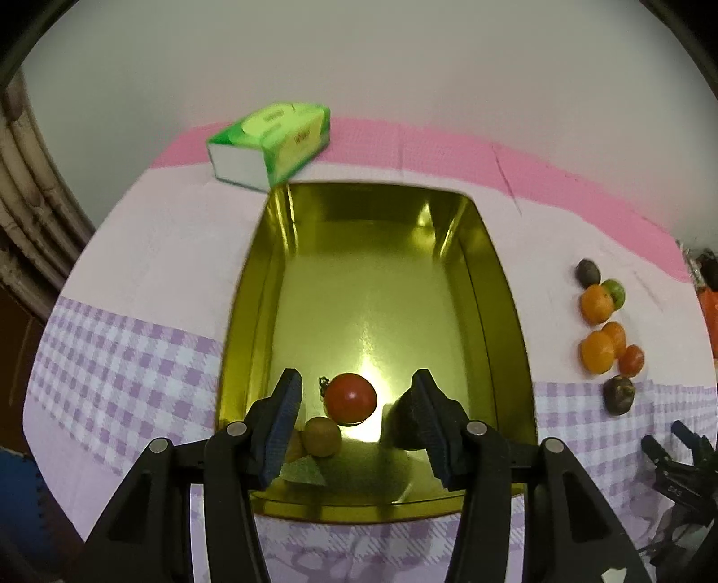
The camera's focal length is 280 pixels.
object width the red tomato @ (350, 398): 0.032 m.
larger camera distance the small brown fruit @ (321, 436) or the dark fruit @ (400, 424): The dark fruit.
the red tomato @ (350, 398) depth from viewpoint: 0.153 m.
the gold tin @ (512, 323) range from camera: 0.161 m.
